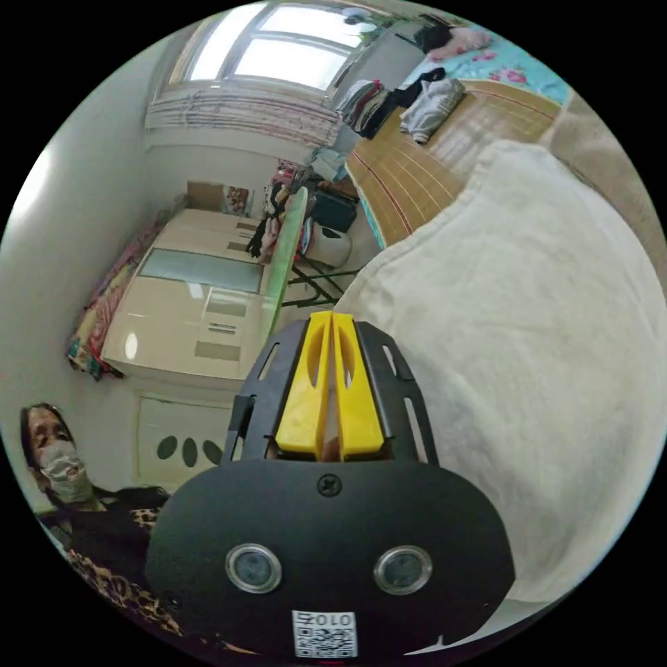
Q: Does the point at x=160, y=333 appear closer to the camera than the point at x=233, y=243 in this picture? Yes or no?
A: yes
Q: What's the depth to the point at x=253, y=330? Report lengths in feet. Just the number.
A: 6.6
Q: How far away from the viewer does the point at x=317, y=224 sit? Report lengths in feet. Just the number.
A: 7.5
